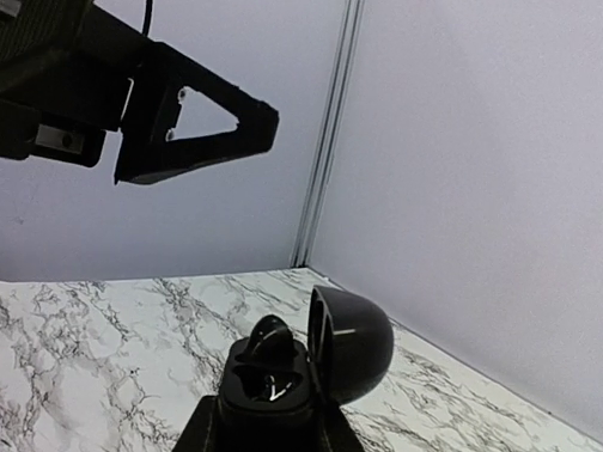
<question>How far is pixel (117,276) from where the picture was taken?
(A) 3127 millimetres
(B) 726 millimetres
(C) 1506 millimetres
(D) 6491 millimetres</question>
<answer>B</answer>
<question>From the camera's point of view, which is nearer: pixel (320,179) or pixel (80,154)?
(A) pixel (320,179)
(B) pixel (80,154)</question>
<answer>B</answer>
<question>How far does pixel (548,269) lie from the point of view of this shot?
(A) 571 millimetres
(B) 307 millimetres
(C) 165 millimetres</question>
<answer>A</answer>
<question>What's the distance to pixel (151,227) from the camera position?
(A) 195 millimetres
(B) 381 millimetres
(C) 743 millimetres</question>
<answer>C</answer>
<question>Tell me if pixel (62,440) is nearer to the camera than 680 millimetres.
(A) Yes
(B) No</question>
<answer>A</answer>
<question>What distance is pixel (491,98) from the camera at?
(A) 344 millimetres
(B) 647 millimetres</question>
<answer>B</answer>
